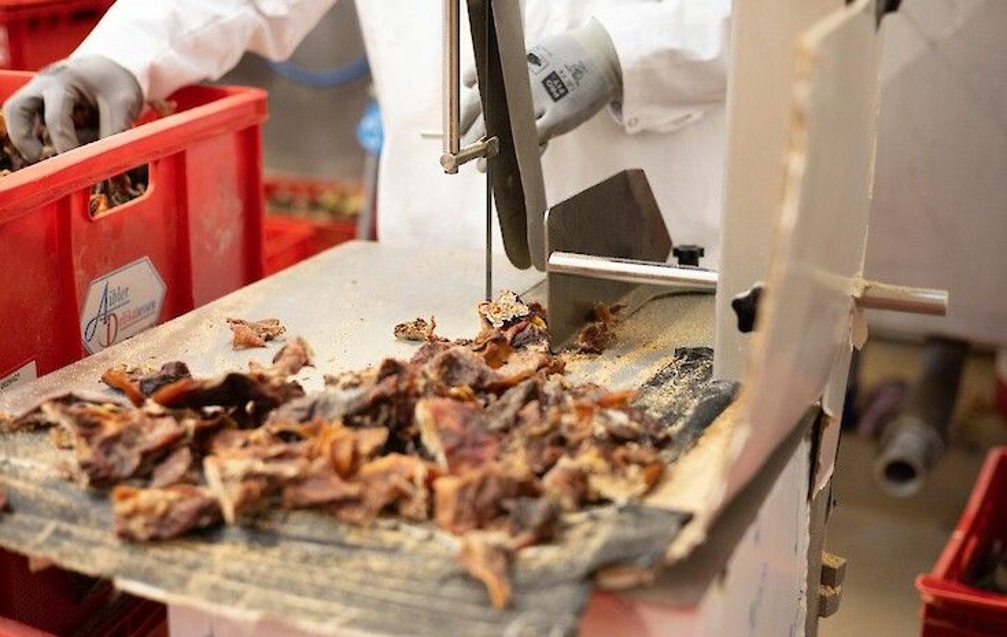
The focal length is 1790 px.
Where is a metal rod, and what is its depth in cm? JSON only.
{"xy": [633, 271], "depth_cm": 143.0}
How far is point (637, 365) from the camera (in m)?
1.464
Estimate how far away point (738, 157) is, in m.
1.333
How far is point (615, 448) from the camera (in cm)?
128.1
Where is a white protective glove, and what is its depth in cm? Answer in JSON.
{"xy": [557, 84], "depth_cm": 168.4}
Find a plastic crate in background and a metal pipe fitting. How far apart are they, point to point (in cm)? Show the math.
Plastic crate in background: pixel (307, 218), depth: about 297.6 cm
Metal pipe fitting: pixel (922, 420), depth: about 246.2 cm
Difference across the image: about 95.4 cm
Depth difference = 297.6 - 246.2 = 51.4 cm
Straight-line distance = sqrt(difference across the image^2 + depth difference^2) = sqrt(95.4^2 + 51.4^2) = 108.4 cm
